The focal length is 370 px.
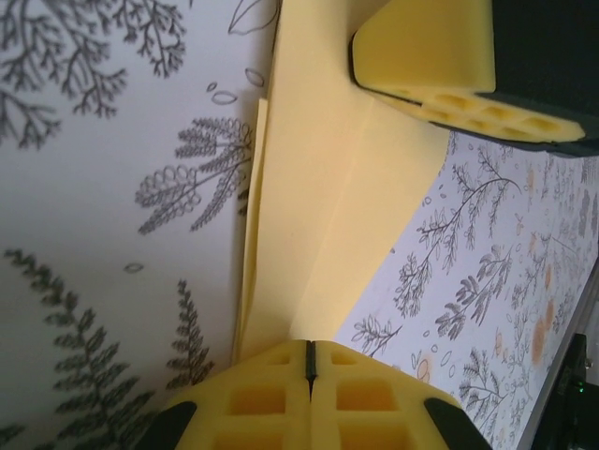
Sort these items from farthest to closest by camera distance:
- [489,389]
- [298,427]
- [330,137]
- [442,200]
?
[489,389]
[442,200]
[330,137]
[298,427]

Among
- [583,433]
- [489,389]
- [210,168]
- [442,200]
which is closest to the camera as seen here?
[210,168]

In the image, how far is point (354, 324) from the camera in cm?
11.6

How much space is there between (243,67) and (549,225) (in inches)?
12.51

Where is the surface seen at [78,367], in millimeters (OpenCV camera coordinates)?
(-38, 24, 61)

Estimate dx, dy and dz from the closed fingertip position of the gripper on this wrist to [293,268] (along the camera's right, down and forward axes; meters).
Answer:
(-0.004, -0.023, 0.000)

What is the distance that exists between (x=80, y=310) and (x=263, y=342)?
0.042 meters

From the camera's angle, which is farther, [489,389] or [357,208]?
[489,389]

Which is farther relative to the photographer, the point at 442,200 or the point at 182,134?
the point at 442,200

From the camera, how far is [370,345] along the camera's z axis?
12.3cm

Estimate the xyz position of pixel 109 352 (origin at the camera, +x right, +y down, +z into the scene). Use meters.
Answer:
(-0.034, 0.023, 0.064)

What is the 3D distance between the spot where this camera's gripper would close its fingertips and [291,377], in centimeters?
2.3

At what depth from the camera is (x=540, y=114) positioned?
8.6 cm

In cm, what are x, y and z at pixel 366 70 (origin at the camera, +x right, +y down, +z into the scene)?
(1.8, -4.3, 10.1)

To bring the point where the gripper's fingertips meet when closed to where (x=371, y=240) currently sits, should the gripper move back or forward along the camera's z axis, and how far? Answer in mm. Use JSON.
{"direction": "forward", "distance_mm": 24}

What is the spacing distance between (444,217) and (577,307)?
391 millimetres

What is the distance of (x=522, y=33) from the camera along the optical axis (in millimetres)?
78

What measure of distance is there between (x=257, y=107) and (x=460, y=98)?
0.175 ft

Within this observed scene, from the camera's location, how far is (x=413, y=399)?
0.063 m

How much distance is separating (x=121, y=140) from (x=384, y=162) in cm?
8.1

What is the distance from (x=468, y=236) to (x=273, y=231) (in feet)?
0.415

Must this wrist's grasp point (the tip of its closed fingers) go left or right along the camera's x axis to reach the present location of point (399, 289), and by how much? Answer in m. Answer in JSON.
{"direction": "right", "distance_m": 0.034}

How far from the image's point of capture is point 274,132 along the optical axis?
8.8 centimetres

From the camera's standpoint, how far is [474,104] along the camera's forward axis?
93 millimetres

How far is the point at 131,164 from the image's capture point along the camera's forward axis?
0.066 meters

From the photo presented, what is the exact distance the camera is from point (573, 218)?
383mm

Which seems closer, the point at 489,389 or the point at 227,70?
the point at 227,70
